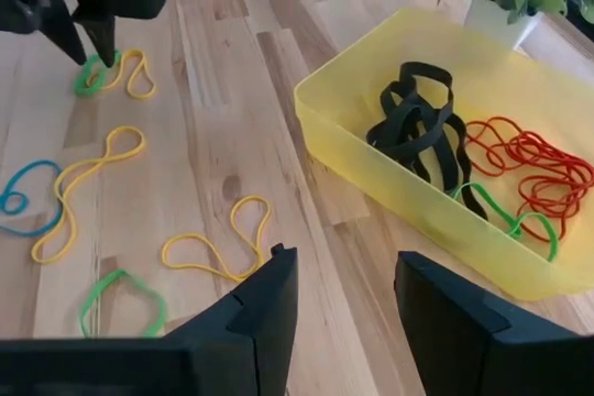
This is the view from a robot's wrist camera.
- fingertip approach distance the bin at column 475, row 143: 25.4 cm
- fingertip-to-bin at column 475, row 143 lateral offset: right by 14.6 cm
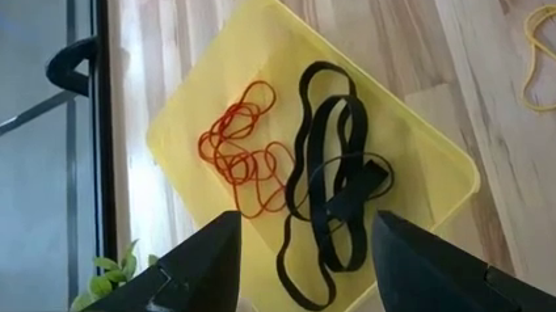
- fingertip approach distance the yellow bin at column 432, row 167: 21.7 cm
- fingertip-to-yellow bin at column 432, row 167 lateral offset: right by 11.3 cm
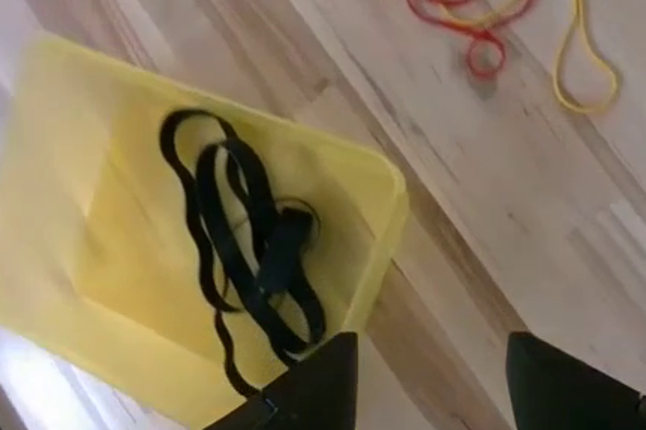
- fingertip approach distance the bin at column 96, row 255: 25.4 cm
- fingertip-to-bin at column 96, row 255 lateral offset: left by 24.1 cm
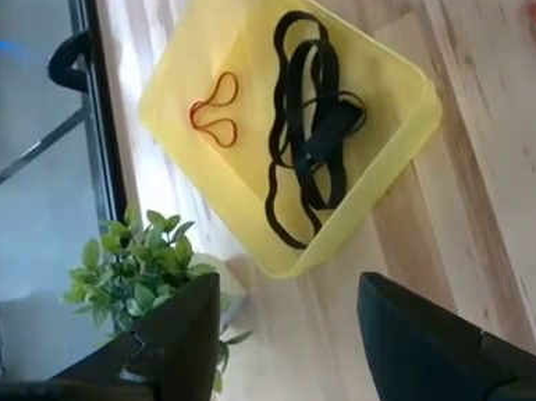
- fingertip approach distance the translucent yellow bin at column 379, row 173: 21.8 cm
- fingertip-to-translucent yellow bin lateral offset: right by 7.7 cm
